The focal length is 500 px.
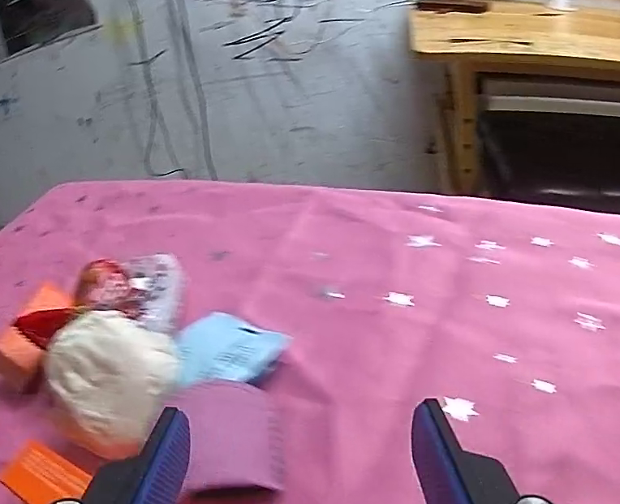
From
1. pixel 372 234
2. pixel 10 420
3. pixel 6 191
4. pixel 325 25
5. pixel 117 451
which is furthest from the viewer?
pixel 6 191

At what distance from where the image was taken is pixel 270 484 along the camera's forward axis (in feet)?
0.53

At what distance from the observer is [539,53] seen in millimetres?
673

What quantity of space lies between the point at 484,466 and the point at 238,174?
5.413ft

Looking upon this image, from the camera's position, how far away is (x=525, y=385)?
190mm

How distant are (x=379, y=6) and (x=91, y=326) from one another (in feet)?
4.47

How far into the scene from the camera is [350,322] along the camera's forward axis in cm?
23.8

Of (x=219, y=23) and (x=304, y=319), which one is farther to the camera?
(x=219, y=23)

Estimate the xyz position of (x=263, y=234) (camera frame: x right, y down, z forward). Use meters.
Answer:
(-0.029, -0.011, 0.314)

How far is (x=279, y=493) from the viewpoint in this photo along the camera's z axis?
0.547 ft

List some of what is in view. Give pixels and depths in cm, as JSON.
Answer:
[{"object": "pink starred tablecloth", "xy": [536, 356], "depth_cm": 20.2}, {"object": "orange block", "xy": [23, 341], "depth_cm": 21.9}, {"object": "purple paper cup sleeve", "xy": [231, 437], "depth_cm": 16.9}, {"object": "light blue wrapper", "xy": [231, 347], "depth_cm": 21.6}, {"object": "white crumpled ball", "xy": [109, 372], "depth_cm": 17.8}]

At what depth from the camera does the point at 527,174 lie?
0.90 metres

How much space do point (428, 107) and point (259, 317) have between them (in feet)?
4.41

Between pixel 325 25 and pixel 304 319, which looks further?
pixel 325 25

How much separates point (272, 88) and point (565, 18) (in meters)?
0.89

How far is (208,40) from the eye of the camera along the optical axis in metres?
1.43

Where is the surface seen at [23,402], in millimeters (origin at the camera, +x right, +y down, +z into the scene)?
(-148, 75, 217)

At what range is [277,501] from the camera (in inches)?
6.45
